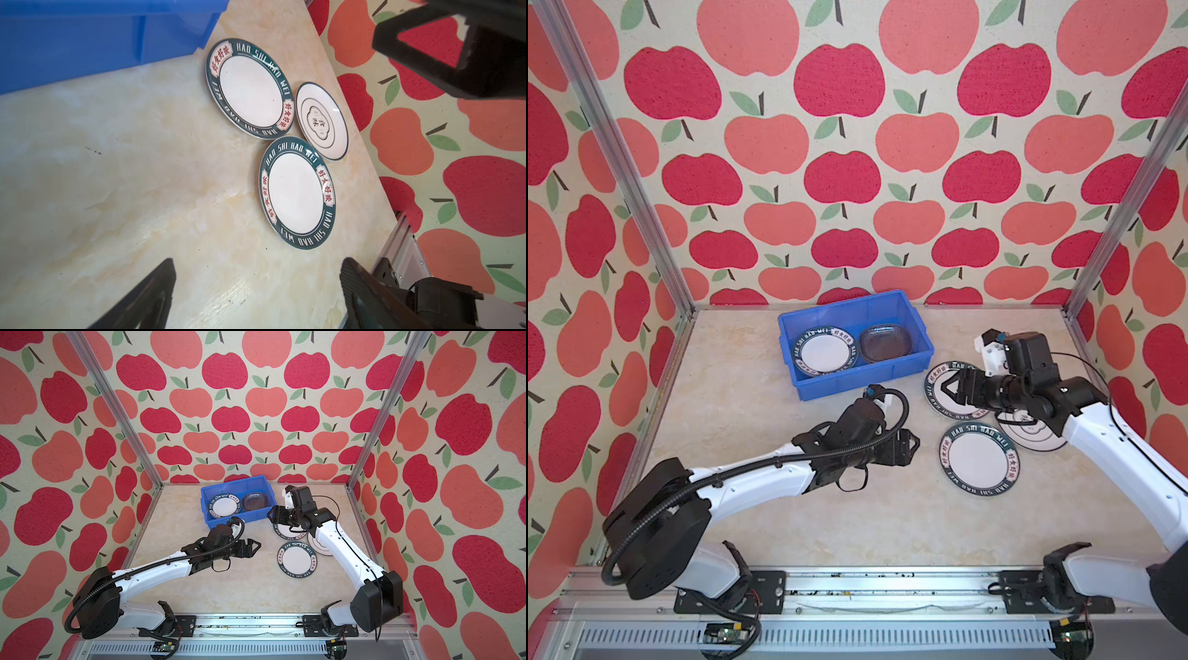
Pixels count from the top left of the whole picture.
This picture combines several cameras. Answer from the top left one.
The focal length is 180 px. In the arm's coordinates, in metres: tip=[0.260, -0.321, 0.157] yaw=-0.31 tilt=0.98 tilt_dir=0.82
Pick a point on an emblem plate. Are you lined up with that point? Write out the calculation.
Emblem plate: at (321, 119)
Spot straight below the gripper: (187, 253)
Error right in the image: about 0.268 m
Error up in the image: about 0.258 m
Image right, in the arm's axes = (cos(yaw), sin(yaw)) = (cos(-0.31), sin(-0.31)) = (0.952, -0.305)
Image up, in the arm's axes = (-sin(yaw), cos(yaw)) = (0.305, 0.952)
Move = error right * image right + error up * image up = 0.268 * (0.952, -0.305) + 0.258 * (0.305, 0.952) = (0.334, 0.164) m
New position = tip + move = (0.260, -0.321) + (0.334, 0.164) = (0.594, -0.157) m
Distance to move = sqrt(0.334^2 + 0.164^2) = 0.372 m
Lined up (within 0.02 m)? 0.372 >= 0.02, so no
